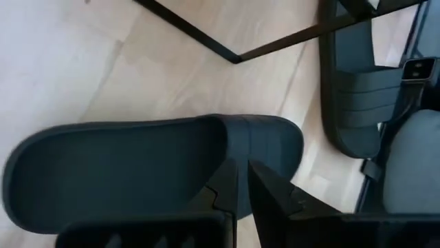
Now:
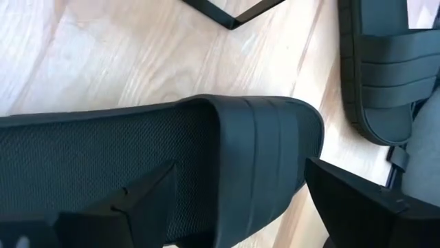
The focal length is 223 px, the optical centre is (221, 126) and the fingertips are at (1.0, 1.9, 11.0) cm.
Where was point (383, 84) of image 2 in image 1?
[353, 108]
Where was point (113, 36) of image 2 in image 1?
[150, 70]
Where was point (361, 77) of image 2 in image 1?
[336, 103]
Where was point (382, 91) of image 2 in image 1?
[352, 114]
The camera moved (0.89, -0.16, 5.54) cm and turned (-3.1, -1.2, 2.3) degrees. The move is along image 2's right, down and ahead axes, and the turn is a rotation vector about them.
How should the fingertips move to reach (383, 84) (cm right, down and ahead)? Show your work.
Same point in image 1: (353, 108)
Lens distortion: small
With the camera's turn undone = (353, 108) rotated by (3.1, 1.2, -2.3) degrees = (359, 90)
Shift in x = 359 - 383 = -24 px
Pixels from centre = 359 - 221 = 138 px
Depth = (focal length * move right - pixels from centre * move ahead) / shift = (223 * 0.89 - 138 * 5.54) / (-24) = (198.47 - 764.52) / (-24) = -566.05 / (-24) = 23.6 cm
Right of the camera ≈ 17.4 cm
Down from the camera ≈ -4.5 cm
Offset = (right, down, depth) - fingertips = (17.4, -4.5, 23.6) - (1.0, 1.9, 11.0) = (16.4, -6.4, 12.6) cm
Between the fingers? no
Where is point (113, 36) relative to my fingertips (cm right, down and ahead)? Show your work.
Same point in image 1: (150, 70)
Lens distortion: small
With the camera's turn undone = (150, 70) rotated by (3.1, 1.2, -2.3) degrees = (152, 60)
Shift in x = 152 - 113 = 39 px
Pixels from centre = 152 - 221 = -69 px
Depth = (focal length * move right - pixels from centre * move ahead) / shift = (223 * 0.89 - (-69) * 5.54) / 39 = (198.47 - (-382.26)) / 39 = 580.73 / 39 = 14.9 cm
Right of the camera = (x - centre x) * depth / focal length = (113 - 221) * 14.9 / 223 = -7.2 cm
Down from the camera = (y - centre y) * depth / focal length = (36 - 126) * 14.9 / 223 = -6.0 cm
Offset = (right, down, depth) - fingertips = (-7.2, -6.0, 14.9) - (1.0, 1.9, 11.0) = (-8.2, -7.9, 3.9) cm
Between the fingers? no
